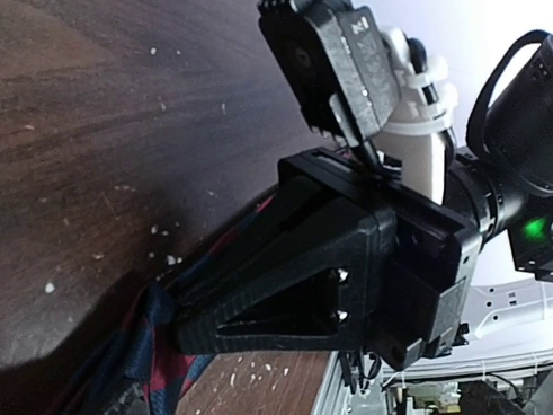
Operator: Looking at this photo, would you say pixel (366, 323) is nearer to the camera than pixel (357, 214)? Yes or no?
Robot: no
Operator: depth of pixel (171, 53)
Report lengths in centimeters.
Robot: The depth is 16.7 cm.
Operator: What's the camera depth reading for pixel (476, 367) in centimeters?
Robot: It's roughly 64.4 cm from the lens.
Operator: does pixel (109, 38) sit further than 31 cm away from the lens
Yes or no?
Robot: no
